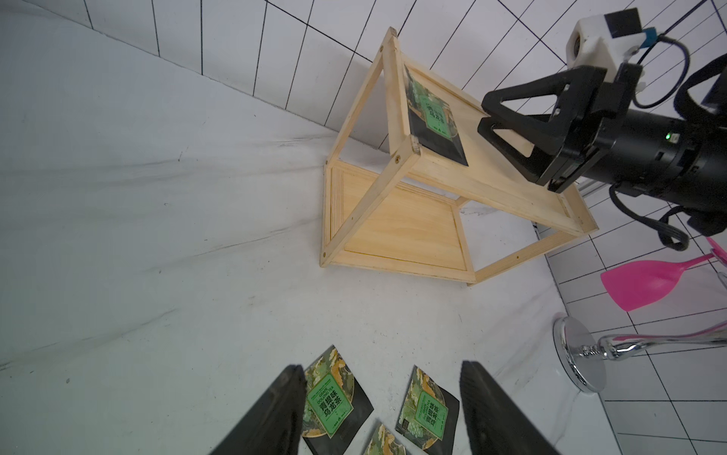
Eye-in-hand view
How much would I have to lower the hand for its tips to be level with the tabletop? The tips are 0.236 m up.
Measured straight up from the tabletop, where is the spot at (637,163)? Its height is 0.310 m.
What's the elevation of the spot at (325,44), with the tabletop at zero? It's 0.127 m up.
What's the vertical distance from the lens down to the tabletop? The camera is at 0.329 m.
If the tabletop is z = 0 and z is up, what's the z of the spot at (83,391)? It's 0.000 m up.
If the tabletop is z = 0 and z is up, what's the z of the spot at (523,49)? Its height is 0.267 m.
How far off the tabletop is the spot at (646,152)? Its height is 0.317 m.
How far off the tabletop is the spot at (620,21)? Its height is 0.347 m.
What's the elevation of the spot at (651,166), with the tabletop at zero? Its height is 0.315 m.
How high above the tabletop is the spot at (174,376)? Its height is 0.000 m.
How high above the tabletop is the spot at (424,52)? It's 0.187 m up.
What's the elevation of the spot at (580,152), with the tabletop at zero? It's 0.293 m up.
